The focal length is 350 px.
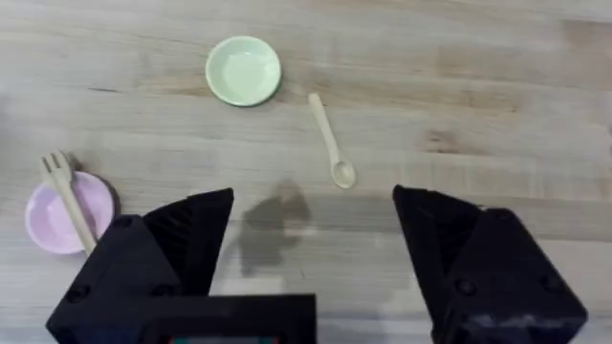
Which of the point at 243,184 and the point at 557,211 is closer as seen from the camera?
the point at 243,184

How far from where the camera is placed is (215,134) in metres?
0.371

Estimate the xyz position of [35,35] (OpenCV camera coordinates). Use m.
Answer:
(-0.293, -0.140, 0.372)

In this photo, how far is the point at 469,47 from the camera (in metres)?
0.418

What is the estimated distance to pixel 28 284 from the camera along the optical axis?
331 millimetres

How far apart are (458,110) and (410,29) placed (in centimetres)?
11.2

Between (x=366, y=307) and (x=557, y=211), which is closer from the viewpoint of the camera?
(x=366, y=307)

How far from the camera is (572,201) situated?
1.308 ft

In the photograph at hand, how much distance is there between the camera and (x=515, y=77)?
418 millimetres

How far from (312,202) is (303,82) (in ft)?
0.438

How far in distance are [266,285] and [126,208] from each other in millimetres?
160

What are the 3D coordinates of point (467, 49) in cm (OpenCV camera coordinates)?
(18.7, -14.1, 41.8)

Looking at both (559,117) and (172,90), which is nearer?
(172,90)

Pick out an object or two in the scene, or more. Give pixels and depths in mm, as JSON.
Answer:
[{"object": "spoon", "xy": [331, 141], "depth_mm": 376}]

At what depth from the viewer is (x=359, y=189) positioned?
14.79 inches

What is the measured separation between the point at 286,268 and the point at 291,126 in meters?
0.150

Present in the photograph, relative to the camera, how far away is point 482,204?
1.270 feet

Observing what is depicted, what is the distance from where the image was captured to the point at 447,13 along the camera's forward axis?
423 mm
